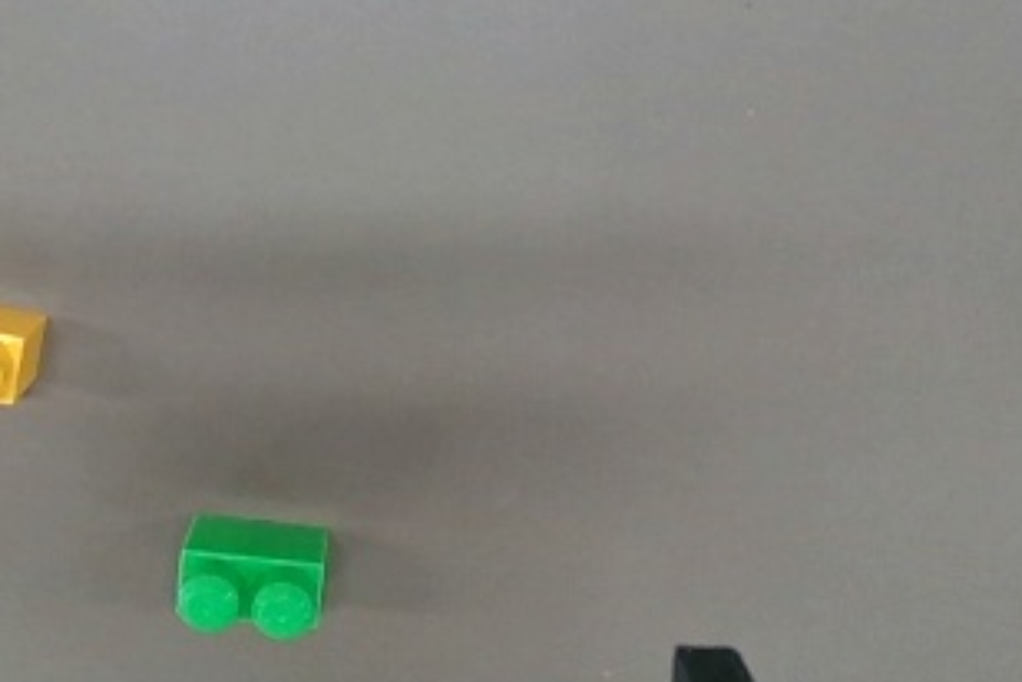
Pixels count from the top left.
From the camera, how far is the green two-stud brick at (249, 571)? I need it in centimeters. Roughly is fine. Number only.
55
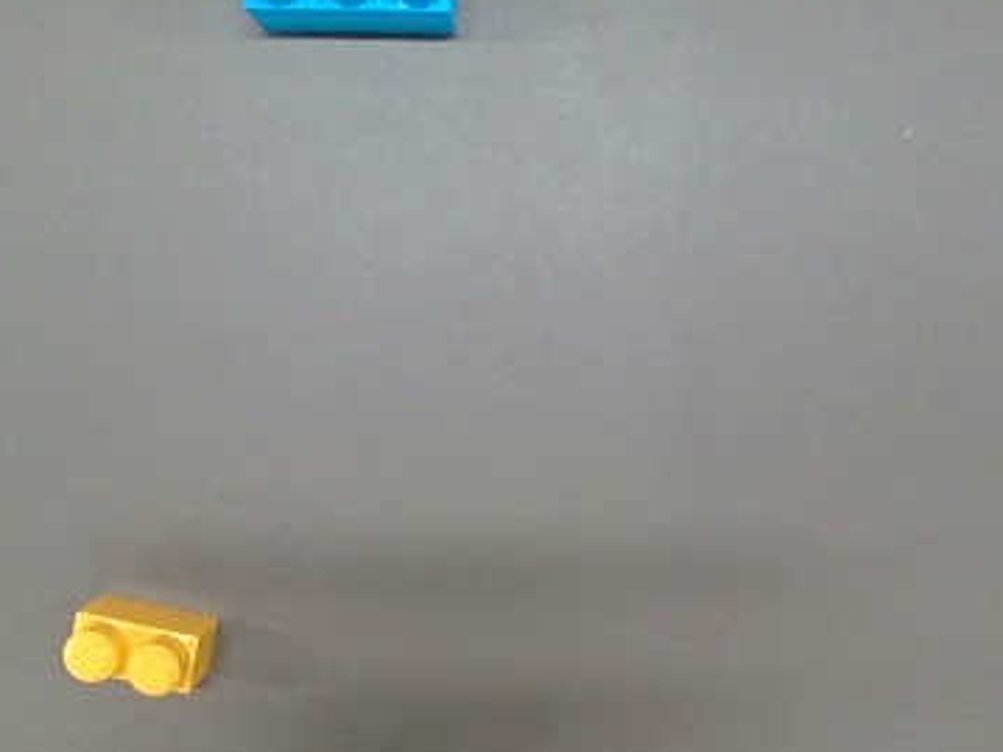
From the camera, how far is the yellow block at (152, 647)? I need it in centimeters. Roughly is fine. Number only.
52
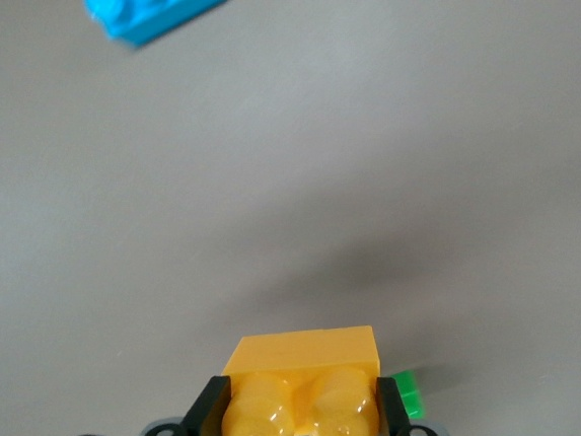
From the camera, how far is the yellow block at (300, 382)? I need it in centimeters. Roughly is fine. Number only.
15
